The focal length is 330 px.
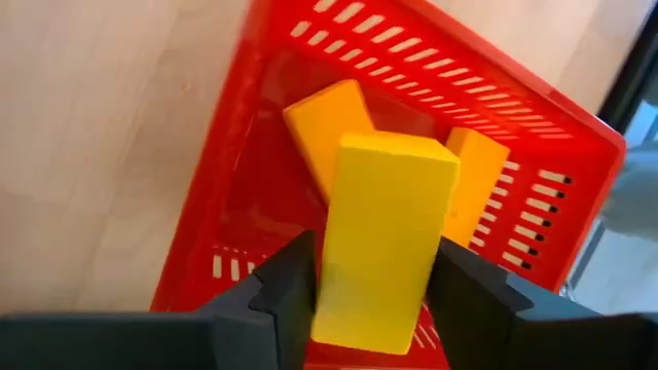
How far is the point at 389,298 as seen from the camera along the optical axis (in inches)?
3.41

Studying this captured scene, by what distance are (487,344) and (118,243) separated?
0.135 metres

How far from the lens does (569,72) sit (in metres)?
0.223

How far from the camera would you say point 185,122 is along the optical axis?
0.428ft

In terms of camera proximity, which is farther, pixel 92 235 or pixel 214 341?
pixel 92 235

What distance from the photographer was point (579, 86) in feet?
0.763

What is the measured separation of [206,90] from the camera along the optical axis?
5.14 inches

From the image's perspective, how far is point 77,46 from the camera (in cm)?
11.0

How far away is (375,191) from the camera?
0.078m

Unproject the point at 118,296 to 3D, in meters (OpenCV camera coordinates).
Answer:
(-0.089, 0.045, 0.137)

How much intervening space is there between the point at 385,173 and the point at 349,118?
0.074 m

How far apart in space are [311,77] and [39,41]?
0.095 metres

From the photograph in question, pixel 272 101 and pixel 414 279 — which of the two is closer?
pixel 414 279

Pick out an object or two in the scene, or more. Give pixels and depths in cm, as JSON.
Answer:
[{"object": "yellow block", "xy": [382, 242], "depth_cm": 8.2}]

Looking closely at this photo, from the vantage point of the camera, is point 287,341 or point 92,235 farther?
point 92,235

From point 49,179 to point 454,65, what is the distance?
0.153 m

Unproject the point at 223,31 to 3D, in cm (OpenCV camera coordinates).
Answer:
(-4.2, -6.1, 12.8)

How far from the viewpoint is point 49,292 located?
126 millimetres
